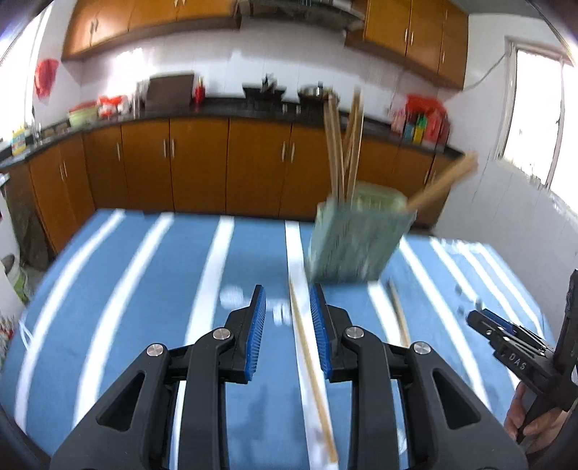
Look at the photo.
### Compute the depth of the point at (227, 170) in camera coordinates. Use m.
around 1.337 metres

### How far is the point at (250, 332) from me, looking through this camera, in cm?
around 8.1 centimetres

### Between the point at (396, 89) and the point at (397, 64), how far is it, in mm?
around 267 millimetres

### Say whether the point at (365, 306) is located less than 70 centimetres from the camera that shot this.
yes

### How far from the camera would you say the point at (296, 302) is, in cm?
around 30.5 centimetres

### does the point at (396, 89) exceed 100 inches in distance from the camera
no

